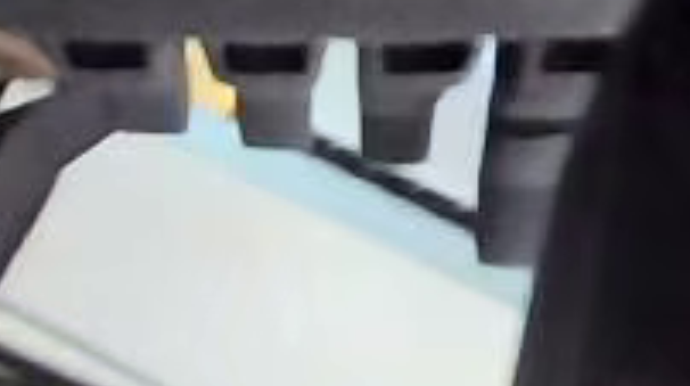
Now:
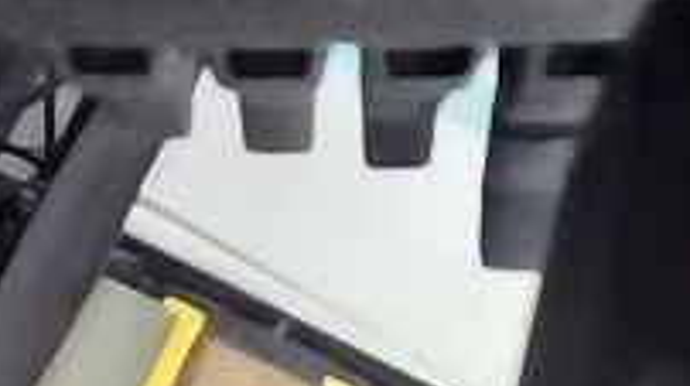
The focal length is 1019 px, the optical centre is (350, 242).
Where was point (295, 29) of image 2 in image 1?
on the gripper
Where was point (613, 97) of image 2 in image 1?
on the gripper
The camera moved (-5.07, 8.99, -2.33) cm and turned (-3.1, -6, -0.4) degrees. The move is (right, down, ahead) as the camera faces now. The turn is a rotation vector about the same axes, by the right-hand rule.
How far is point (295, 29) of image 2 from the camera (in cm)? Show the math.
In image 1: it moves with the camera, so can't triangulate
Estimated depth ~ 8.1 cm
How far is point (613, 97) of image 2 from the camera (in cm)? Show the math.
In image 1: it moves with the camera, so can't triangulate
Estimated depth ~ 6.0 cm
